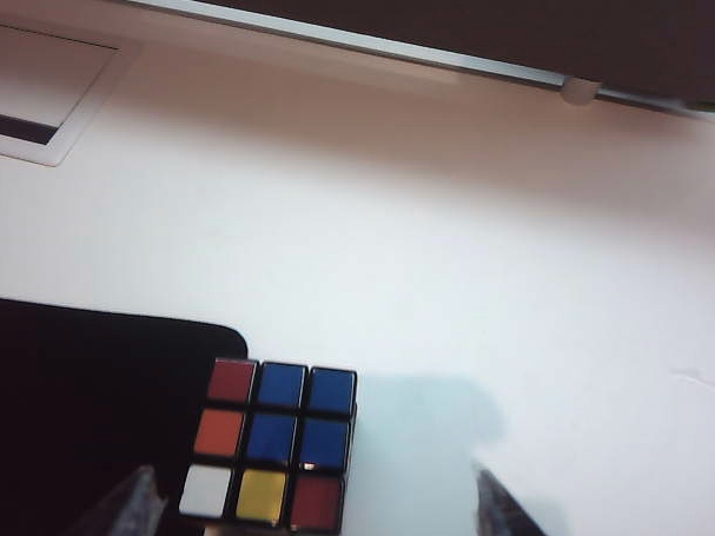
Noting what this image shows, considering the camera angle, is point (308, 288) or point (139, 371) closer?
point (139, 371)

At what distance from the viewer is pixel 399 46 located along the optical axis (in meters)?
0.39

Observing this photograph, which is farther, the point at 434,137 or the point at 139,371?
the point at 434,137

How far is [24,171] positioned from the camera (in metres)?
0.33

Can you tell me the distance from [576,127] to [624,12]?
2.93 inches

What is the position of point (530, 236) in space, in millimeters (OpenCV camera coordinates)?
(102, -19, 313)

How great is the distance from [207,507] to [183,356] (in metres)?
0.10

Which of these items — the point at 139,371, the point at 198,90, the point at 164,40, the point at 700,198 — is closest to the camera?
the point at 139,371

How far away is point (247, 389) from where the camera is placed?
207 millimetres

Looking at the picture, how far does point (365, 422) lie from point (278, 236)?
4.61 inches

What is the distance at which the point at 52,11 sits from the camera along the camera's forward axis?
1.332 ft

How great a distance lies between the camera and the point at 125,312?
28.4 cm

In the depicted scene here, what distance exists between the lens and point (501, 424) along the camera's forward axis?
25.9 cm

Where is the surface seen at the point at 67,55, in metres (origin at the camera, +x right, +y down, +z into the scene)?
(-0.205, -0.150, 0.381)

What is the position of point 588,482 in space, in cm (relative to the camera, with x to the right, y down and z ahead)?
(10.6, 9.8, 24.6)

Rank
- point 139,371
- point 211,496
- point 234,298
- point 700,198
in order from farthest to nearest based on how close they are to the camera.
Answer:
point 700,198 > point 234,298 > point 139,371 > point 211,496

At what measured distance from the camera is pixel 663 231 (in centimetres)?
31.6

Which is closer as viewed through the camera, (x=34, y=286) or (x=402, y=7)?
(x=34, y=286)

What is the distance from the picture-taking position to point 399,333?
28.1 cm

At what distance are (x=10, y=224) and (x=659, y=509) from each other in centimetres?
36.7

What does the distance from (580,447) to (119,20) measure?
0.42 m

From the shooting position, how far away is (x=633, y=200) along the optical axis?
327 millimetres

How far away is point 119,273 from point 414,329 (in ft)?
0.53
